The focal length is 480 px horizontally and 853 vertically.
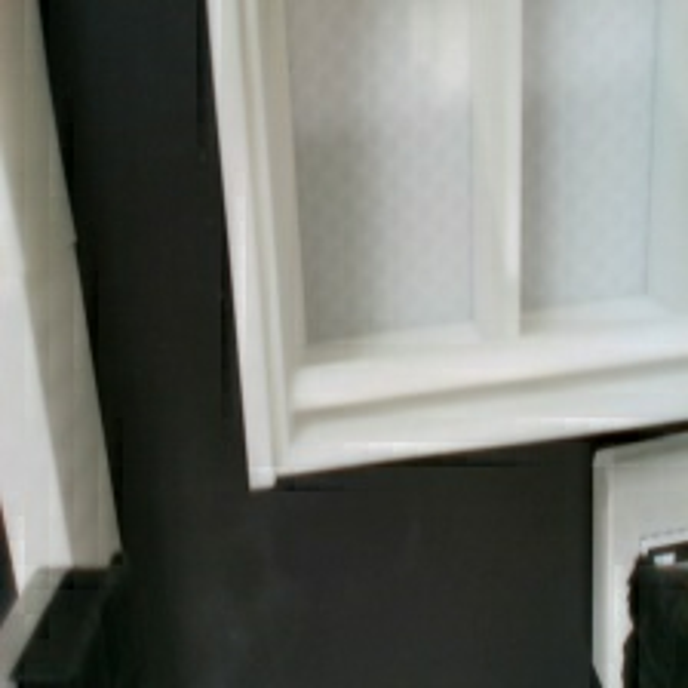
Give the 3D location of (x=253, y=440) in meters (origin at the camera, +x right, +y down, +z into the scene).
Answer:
(-0.024, 0.015, 0.123)

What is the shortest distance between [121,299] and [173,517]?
52 millimetres

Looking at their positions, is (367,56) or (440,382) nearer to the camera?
(440,382)

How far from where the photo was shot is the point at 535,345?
0.424ft

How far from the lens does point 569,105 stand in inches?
6.62

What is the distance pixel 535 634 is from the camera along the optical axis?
0.20 meters

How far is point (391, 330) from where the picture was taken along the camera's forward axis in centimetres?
18.1

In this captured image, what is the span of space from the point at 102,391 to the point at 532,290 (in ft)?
0.53

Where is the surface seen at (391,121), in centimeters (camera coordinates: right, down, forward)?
(1.5, -4.3, 16.9)

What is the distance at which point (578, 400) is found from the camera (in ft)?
0.42

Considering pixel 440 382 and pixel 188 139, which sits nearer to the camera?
pixel 440 382

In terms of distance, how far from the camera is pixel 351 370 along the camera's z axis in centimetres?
12.9

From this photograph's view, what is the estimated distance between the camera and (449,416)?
0.420 ft

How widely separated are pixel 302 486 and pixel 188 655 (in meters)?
0.07

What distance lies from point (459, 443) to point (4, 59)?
15.0 centimetres

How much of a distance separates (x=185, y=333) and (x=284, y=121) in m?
0.06

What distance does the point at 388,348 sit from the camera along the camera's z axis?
6.90 inches

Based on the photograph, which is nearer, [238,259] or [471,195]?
[238,259]

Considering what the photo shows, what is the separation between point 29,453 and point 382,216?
126 mm

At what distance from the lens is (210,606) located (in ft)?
0.65

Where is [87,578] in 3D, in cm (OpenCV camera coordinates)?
(-4.1, 2.1, 7.6)
